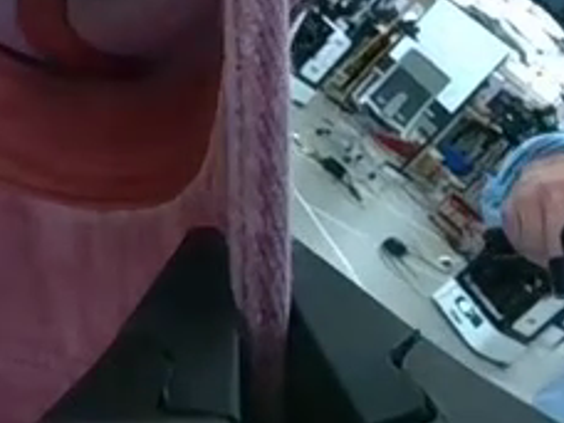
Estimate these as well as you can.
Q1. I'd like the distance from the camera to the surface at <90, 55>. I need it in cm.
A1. 14.3cm

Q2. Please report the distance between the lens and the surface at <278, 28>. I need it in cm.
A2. 8.2cm

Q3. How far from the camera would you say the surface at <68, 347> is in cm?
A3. 15.1cm

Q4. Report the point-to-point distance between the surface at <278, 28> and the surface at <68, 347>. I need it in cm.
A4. 9.2cm

